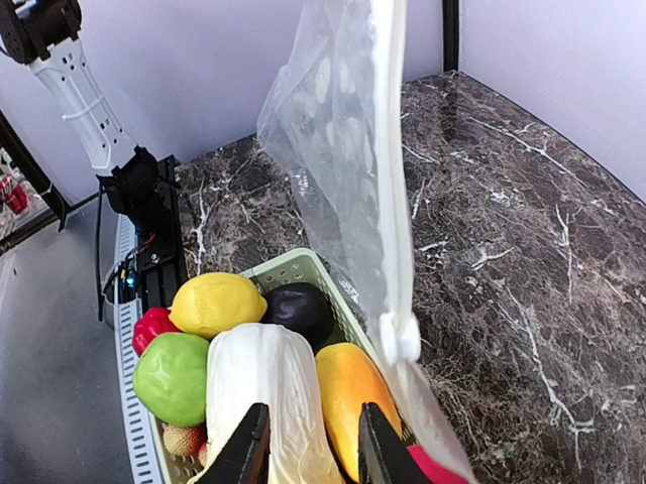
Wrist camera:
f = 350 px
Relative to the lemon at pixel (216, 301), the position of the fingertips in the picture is lower.
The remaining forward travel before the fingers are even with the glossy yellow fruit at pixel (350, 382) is 11 centimetres.
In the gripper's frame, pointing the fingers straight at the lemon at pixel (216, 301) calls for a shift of 8 centimetres left and 8 centimetres down.
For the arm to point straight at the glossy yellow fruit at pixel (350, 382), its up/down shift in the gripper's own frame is 10 centimetres down.
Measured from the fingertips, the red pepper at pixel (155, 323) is 25 centimetres away.
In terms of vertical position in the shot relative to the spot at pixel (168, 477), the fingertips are further up.
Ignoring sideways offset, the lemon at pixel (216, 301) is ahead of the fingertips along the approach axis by 17 centimetres.
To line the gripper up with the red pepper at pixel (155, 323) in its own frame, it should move 15 centimetres left and 11 centimetres down.
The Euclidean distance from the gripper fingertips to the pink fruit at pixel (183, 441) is 22 centimetres.
